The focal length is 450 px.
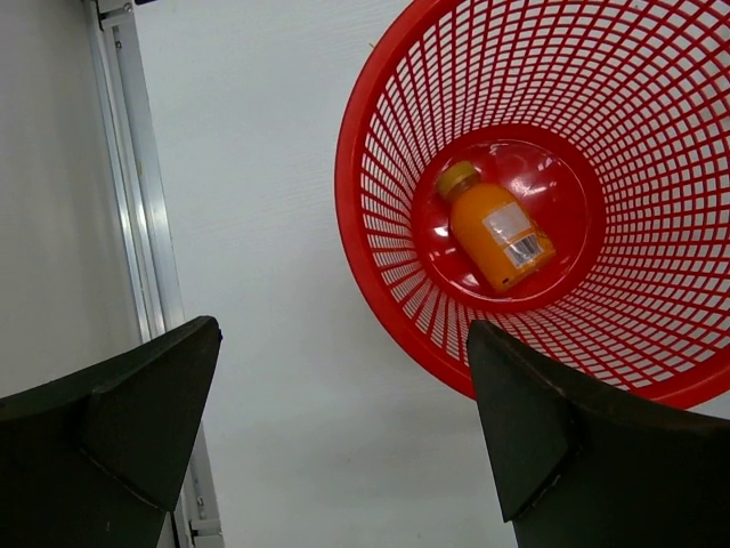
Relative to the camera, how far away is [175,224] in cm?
49.2

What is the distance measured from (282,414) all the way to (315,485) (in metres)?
0.083

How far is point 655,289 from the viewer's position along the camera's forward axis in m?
0.312

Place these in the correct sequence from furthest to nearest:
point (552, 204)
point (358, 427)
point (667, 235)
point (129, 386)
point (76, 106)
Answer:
point (76, 106) > point (358, 427) > point (552, 204) > point (667, 235) > point (129, 386)

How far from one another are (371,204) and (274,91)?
0.884 feet

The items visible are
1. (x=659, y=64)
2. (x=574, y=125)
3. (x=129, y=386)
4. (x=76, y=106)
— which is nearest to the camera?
(x=129, y=386)

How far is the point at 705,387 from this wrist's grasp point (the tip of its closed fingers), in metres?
0.202

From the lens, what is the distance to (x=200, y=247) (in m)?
0.488

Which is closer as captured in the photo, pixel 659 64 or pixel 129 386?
pixel 129 386

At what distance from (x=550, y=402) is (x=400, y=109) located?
24.6 centimetres

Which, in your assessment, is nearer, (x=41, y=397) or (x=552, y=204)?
(x=41, y=397)

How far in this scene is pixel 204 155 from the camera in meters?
0.485

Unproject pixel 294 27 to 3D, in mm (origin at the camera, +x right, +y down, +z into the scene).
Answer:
(-65, -263, 467)

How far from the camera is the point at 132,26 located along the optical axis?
1.656ft

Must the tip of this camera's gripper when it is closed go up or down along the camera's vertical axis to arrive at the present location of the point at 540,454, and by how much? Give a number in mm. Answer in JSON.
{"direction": "down", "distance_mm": 19}

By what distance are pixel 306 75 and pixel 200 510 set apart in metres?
0.501

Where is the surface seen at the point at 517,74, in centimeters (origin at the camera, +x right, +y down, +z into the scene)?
(12.1, -15.3, 33.5)

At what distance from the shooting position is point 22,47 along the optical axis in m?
0.442

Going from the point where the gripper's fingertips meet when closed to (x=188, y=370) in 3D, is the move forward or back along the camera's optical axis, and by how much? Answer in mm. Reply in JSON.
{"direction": "back", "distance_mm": 23}

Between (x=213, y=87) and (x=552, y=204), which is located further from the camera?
(x=213, y=87)

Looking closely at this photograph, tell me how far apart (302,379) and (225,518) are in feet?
0.599

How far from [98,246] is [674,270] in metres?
0.547

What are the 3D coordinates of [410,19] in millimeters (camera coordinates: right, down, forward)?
(29, -140, 241)

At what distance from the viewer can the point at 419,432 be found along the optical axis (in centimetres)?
45.8

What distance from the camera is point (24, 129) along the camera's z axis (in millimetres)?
429

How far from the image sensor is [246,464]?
1.596ft

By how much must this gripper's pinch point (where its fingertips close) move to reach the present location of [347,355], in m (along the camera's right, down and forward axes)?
(-0.004, 0.064, 0.318)
